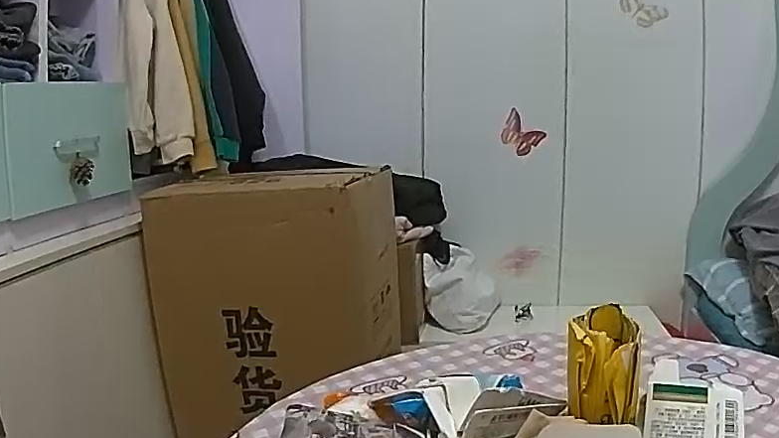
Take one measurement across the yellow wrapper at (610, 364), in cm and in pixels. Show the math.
Actual size ≈ 4.8 cm
Edges: (567, 364), (639, 364)
Size in pixels = 639 − 567 = 72 px
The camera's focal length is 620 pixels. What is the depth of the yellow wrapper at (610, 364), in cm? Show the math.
Depth = focal length × actual size / size in pixels = 620 × 4.8 / 72 = 41.3 cm
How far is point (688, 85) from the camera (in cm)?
156.8
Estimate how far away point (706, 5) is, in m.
1.497
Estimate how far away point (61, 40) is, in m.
1.009
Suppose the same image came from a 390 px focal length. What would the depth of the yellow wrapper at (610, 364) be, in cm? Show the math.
Depth = focal length × actual size / size in pixels = 390 × 4.8 / 72 = 26.0 cm
